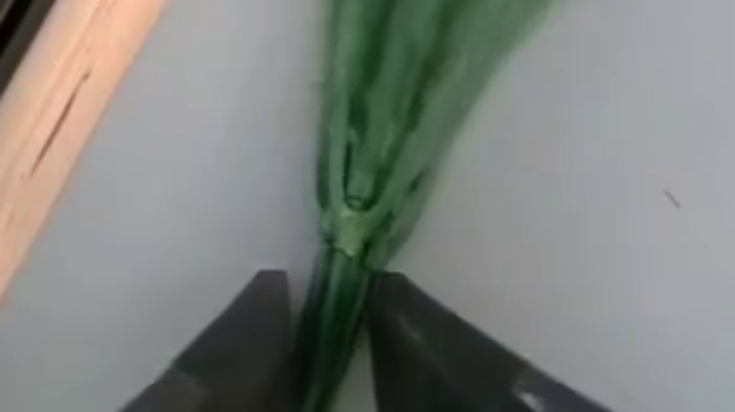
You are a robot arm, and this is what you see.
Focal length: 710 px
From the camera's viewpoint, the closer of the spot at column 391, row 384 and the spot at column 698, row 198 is the spot at column 391, row 384.
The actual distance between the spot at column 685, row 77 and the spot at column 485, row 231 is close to 38 millimetres.
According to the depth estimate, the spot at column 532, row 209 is 107 millimetres from the camera.
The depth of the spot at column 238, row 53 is 113 millimetres.
